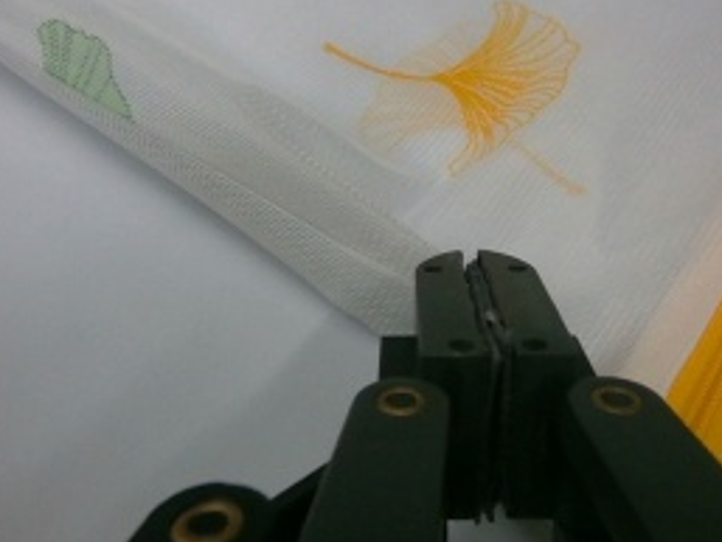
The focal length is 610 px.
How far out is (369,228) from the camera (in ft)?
0.378

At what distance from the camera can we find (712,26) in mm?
164

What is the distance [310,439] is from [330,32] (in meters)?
0.106

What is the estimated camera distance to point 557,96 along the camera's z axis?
142mm

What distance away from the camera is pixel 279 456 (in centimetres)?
9.5

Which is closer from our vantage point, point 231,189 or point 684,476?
point 684,476

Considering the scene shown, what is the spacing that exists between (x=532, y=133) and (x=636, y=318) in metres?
0.048

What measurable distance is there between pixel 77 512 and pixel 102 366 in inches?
1.05

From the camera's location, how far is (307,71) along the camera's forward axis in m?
0.151

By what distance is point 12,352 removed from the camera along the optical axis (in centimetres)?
13.0

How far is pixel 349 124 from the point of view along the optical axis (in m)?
0.139

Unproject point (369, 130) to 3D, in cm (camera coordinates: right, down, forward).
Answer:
(0.2, -3.2, 13.7)

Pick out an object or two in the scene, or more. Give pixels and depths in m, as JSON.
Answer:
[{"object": "bag", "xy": [611, 105], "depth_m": 0.140}]

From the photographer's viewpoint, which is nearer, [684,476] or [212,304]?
[684,476]

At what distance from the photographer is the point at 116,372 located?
124 millimetres

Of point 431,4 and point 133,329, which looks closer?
point 133,329

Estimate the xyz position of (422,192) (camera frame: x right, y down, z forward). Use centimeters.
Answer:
(1.3, -1.6, 12.5)

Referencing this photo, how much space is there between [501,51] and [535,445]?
10.8 cm
